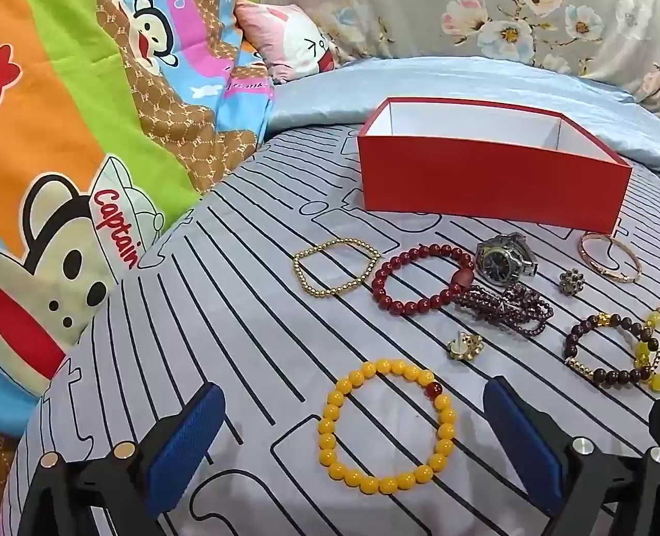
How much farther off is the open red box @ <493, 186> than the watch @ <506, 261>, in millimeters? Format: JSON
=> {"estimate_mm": 41}
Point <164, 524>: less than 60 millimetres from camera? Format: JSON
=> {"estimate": false}
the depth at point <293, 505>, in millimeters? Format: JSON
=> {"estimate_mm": 104}
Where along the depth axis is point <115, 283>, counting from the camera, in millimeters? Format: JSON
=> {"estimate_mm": 256}
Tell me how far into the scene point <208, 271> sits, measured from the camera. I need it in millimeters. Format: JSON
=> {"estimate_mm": 236}
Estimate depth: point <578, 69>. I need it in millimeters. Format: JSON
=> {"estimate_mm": 762}
